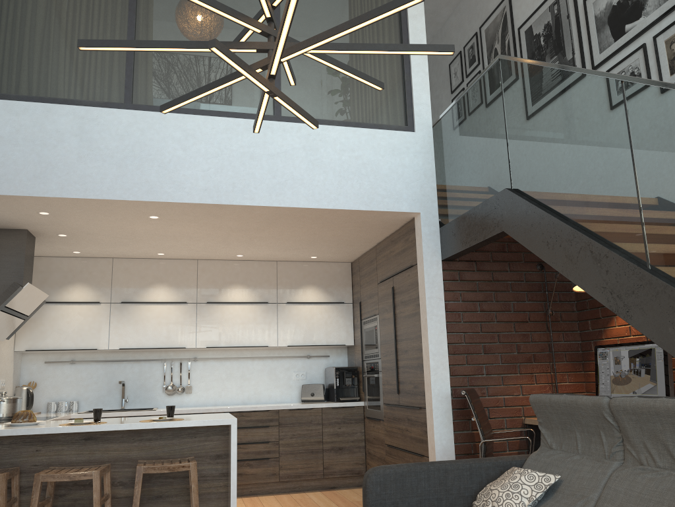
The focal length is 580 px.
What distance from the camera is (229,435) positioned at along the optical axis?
4228mm

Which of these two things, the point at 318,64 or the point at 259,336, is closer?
the point at 318,64

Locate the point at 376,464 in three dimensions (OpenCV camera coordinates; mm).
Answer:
(377, 2062, 5722)

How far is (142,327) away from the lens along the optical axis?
6027 millimetres

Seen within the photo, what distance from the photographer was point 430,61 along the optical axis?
8.07 meters

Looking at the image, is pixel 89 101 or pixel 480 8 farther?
pixel 480 8

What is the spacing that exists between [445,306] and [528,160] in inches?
58.1

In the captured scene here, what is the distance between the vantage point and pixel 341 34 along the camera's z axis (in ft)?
5.62

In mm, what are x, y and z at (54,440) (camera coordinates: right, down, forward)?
(-1923, 1269, 3970)

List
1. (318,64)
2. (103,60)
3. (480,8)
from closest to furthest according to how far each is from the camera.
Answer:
(103,60), (318,64), (480,8)

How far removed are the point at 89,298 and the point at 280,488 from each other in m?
2.72

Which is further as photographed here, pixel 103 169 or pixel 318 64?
pixel 318 64

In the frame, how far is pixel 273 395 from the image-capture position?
6521mm

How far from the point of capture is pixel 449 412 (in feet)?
14.7

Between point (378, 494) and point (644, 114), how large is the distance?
2223mm

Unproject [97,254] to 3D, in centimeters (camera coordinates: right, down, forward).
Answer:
(-243, 1, 592)

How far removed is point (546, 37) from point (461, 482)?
418cm

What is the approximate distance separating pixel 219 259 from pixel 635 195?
177 inches

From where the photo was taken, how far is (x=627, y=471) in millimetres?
2479

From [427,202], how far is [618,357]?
72.4 inches

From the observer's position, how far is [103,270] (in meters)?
6.05

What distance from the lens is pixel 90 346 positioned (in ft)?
19.2

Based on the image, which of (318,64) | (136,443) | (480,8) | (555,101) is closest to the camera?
(555,101)
